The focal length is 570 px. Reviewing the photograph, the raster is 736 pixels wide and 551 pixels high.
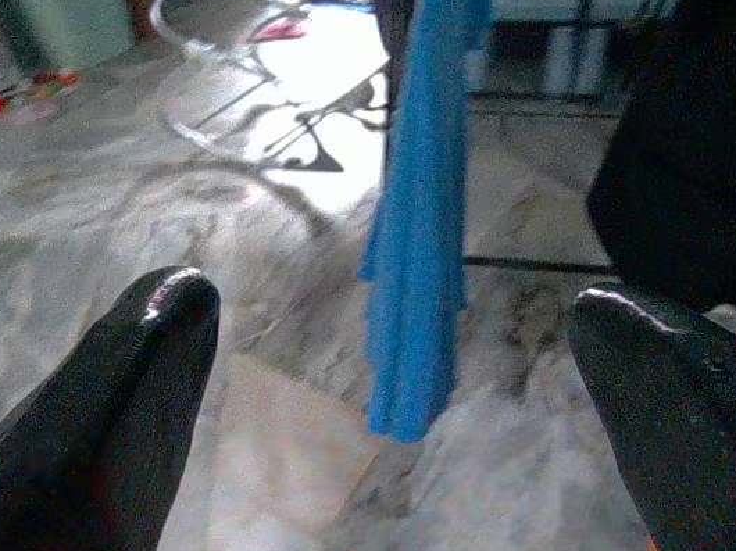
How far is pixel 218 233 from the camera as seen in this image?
1.300m

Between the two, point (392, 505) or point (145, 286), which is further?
point (392, 505)

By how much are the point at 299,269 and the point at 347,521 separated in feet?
1.792

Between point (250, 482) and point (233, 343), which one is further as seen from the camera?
point (233, 343)

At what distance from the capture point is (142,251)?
1263 millimetres

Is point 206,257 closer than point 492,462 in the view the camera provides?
No

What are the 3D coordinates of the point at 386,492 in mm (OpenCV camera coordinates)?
(28, 318, 830)

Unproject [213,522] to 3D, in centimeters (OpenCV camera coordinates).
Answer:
(-22.1, 35.3, 80.3)

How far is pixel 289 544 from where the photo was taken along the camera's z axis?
2.556ft

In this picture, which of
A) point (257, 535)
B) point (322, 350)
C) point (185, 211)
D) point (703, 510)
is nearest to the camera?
point (703, 510)

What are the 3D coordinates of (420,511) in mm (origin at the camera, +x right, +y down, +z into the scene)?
(75, 338, 808)

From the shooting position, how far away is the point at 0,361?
1035 mm

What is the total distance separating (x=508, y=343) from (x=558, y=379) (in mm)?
108

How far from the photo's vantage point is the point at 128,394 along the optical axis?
6.4 cm

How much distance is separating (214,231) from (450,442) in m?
0.740

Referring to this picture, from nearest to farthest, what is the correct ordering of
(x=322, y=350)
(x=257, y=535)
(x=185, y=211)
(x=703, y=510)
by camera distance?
(x=703, y=510) → (x=257, y=535) → (x=322, y=350) → (x=185, y=211)

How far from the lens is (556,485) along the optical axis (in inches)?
32.63

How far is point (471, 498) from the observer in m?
0.819

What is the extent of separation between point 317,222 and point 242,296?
0.272 metres

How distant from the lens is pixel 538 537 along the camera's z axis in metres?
0.777

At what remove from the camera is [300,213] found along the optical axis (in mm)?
1341

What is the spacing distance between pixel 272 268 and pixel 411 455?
0.518 meters

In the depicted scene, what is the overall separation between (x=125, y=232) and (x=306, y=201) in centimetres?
42.9
